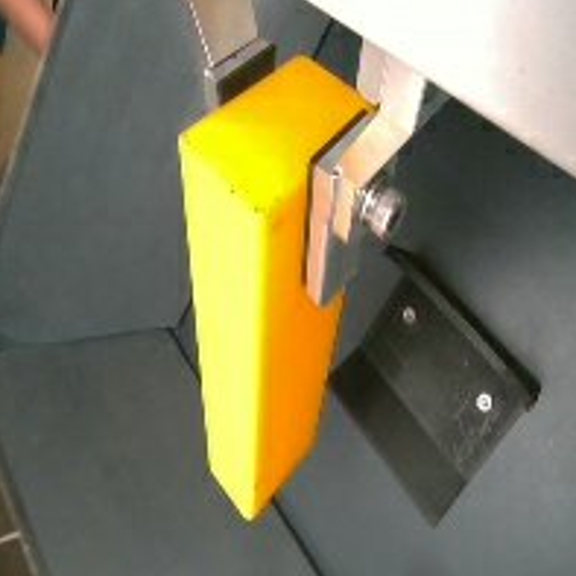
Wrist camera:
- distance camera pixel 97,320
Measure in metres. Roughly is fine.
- 0.51 metres
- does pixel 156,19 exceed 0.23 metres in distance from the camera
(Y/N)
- Y
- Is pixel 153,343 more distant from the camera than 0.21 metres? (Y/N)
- Y
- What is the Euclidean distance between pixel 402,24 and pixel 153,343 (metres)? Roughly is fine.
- 0.48 metres
